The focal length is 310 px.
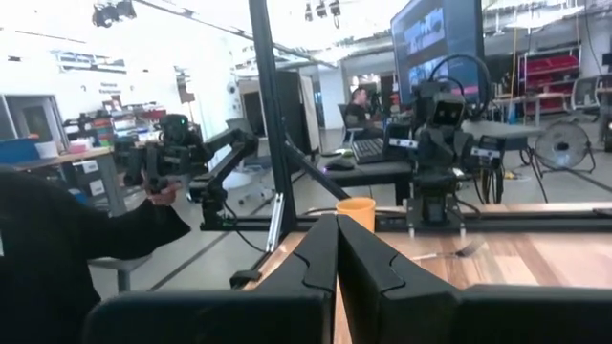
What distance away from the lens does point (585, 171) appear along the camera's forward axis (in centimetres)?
345.4

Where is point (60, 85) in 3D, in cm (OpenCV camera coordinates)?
(-297.9, -107.7, 372.8)

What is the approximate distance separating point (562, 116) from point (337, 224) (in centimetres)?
626.0

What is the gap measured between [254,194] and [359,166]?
9.761ft

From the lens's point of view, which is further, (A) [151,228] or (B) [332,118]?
(B) [332,118]

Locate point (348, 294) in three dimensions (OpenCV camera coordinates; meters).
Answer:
(0.012, 0.033, 0.085)

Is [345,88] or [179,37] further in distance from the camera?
[345,88]

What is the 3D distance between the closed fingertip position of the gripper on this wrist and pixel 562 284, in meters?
0.553

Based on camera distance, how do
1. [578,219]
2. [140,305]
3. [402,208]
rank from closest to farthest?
[140,305], [578,219], [402,208]

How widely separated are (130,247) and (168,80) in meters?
4.191

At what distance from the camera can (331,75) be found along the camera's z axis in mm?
4778

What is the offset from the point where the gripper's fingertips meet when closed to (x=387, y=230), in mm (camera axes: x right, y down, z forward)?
(184, 117, 634)

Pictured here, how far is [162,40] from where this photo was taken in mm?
4170

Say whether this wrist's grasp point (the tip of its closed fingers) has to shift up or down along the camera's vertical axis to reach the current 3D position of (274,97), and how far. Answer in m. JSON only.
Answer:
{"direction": "up", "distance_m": 0.200}

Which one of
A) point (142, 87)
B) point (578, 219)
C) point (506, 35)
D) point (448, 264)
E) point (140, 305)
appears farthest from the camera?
point (506, 35)

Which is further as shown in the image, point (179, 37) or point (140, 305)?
point (179, 37)

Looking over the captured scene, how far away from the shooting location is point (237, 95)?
4.389m

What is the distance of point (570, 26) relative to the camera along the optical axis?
4566 millimetres

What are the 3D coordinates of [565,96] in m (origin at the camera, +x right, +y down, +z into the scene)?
(3.994, -1.206, 4.734)

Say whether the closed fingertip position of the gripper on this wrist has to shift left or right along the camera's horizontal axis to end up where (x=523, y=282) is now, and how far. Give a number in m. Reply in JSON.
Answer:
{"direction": "right", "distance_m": 0.338}

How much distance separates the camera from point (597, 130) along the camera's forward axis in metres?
4.307

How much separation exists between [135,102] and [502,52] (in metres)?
5.497

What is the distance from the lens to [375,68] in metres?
4.675

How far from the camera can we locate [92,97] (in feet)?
12.783

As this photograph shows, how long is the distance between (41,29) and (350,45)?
392.7cm

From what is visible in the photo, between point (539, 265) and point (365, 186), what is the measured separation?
686 millimetres

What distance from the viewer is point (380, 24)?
4.573 m
